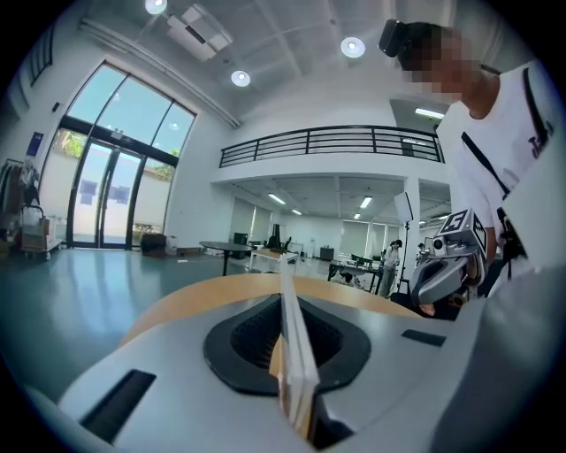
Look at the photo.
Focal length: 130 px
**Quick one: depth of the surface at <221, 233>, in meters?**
4.322m

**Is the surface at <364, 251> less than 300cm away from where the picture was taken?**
no

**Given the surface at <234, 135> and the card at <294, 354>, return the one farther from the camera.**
the surface at <234, 135>

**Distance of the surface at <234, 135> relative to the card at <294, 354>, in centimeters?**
504.8cm

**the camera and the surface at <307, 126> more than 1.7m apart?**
yes

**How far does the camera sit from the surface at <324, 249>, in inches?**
237.4in

